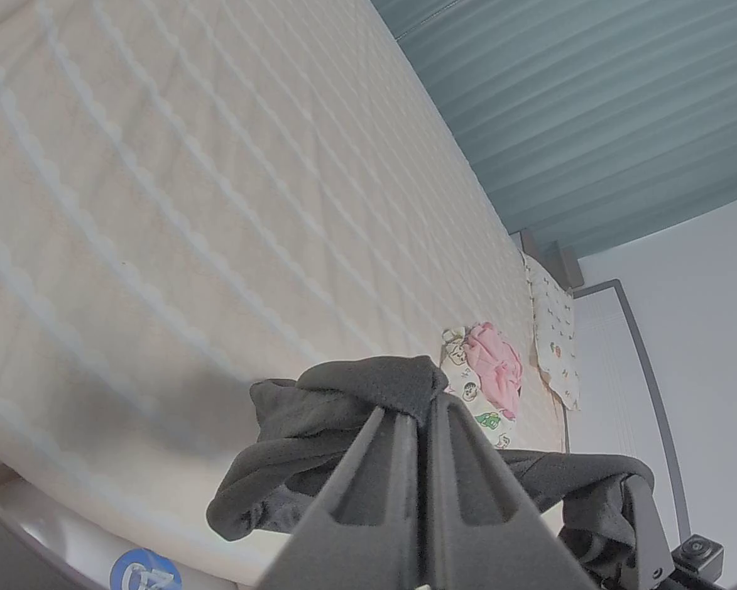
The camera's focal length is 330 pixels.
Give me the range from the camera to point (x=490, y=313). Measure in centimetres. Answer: 94.5 cm
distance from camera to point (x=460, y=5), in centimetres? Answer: 106.1 cm
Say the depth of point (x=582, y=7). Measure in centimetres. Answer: 87.9 cm
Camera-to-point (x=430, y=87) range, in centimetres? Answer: 139.3 cm
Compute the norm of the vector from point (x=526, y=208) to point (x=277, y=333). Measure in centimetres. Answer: 179.8 cm
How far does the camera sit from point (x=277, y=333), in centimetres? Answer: 37.9 cm
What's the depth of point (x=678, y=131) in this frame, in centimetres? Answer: 108.5 cm
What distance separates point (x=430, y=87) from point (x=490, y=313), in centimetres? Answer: 118.5 cm
